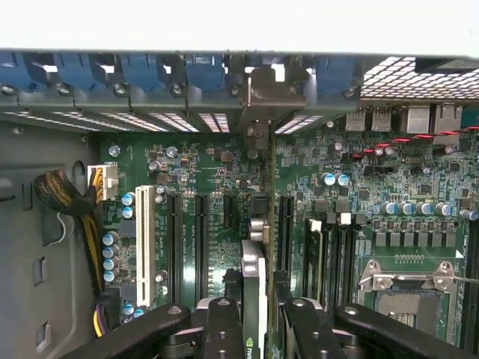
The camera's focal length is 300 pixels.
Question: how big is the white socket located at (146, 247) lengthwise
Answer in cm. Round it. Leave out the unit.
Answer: 9

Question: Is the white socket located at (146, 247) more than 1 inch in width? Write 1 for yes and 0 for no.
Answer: 0

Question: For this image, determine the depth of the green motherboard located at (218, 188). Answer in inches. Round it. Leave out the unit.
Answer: 9

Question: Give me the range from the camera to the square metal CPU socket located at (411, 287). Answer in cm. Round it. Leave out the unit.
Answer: 22

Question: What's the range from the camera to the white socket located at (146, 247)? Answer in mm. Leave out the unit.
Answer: 210

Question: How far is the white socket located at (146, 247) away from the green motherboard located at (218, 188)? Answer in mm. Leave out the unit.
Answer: 67

